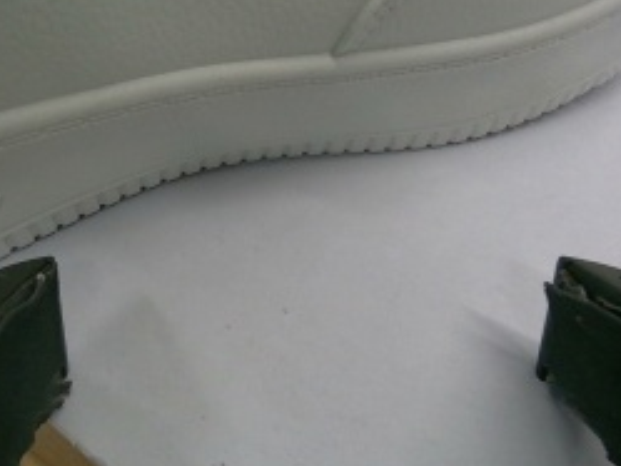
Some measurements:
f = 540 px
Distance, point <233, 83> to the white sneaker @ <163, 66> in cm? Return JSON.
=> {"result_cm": 1.4}
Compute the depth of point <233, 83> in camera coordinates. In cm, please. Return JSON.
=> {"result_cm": 10.9}
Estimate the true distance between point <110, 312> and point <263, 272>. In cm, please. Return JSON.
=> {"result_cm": 3.2}
